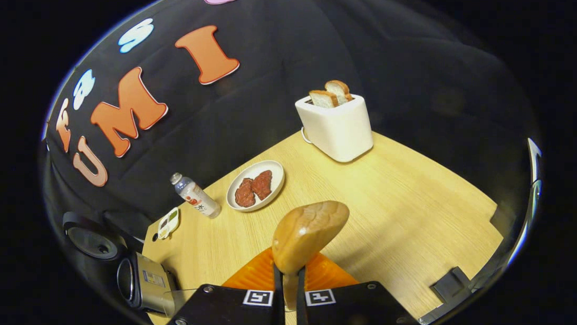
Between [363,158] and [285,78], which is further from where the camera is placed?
[285,78]

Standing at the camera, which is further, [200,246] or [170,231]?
[170,231]

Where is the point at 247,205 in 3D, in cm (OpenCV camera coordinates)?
(-11.1, 13.2, 43.7)

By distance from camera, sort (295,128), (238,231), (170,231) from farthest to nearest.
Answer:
(295,128)
(170,231)
(238,231)

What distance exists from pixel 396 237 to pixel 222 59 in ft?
2.52

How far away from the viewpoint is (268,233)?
346mm

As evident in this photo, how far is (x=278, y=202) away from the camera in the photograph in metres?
0.42

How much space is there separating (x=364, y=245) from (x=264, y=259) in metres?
0.21

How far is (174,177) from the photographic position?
0.41 meters

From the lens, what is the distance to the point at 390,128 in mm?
700

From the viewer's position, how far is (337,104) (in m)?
0.35

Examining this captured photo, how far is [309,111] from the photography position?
0.40 meters

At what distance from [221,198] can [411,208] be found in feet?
1.85

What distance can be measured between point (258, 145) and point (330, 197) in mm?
462

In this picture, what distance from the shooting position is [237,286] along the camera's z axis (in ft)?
0.23

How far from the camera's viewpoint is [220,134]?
635 millimetres

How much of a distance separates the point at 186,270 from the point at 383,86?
1032mm

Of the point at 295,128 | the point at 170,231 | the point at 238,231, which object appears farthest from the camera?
the point at 295,128

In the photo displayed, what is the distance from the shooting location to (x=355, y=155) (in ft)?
1.31

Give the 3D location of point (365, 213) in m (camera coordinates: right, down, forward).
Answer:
(0.146, 0.109, 0.284)

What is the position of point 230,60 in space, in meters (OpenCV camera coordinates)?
(-0.213, -0.438, 0.501)

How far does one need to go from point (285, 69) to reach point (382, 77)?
0.40m
